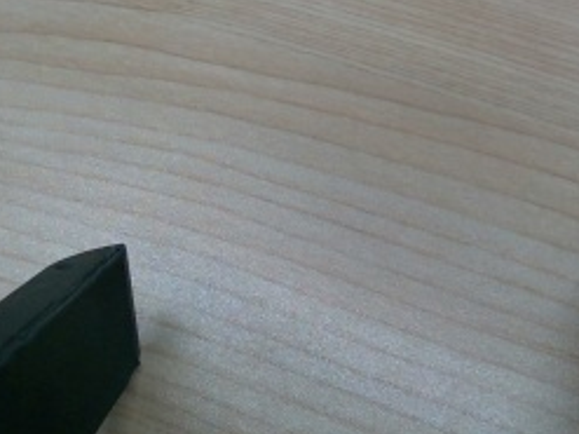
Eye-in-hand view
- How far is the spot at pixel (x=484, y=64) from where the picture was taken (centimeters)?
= 12.6
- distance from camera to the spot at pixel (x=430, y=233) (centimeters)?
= 10.6
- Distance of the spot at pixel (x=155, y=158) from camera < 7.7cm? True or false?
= False
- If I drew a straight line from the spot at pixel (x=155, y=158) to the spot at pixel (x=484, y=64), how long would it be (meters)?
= 0.084
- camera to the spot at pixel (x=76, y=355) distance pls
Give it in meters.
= 0.071
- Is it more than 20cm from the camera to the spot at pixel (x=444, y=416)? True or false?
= False
